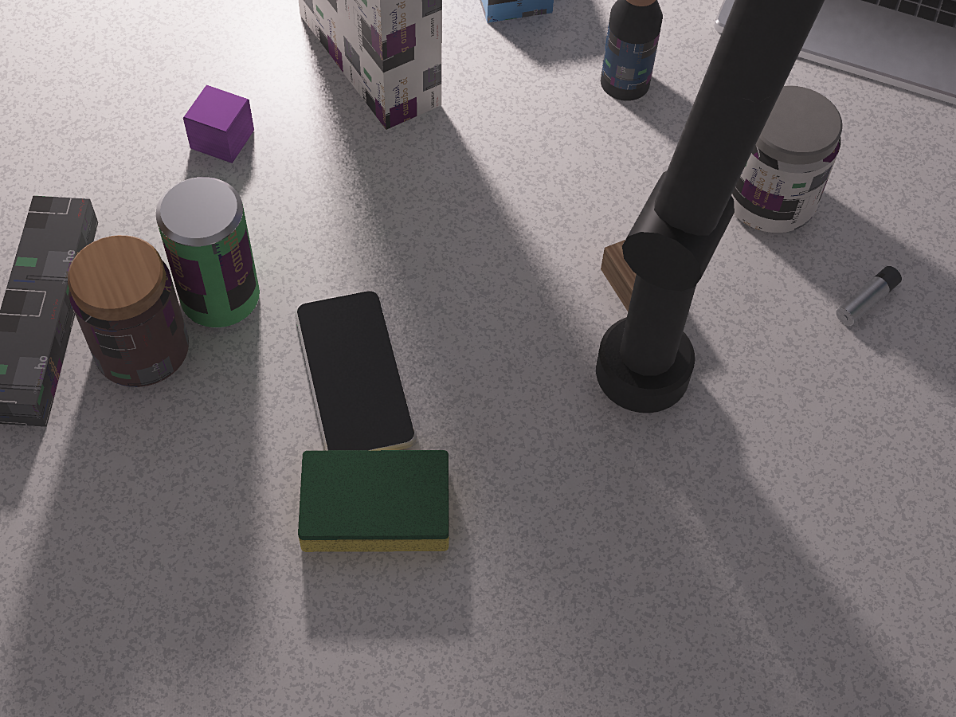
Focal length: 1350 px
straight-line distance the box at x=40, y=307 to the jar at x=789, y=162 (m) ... 0.616
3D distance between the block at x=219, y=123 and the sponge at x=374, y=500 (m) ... 0.383
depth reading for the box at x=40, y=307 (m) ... 1.084
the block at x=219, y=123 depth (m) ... 1.178
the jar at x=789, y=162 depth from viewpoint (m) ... 1.103
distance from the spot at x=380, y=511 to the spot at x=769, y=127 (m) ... 0.446
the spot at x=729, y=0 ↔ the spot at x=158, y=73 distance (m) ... 0.550
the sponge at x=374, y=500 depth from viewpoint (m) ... 1.009
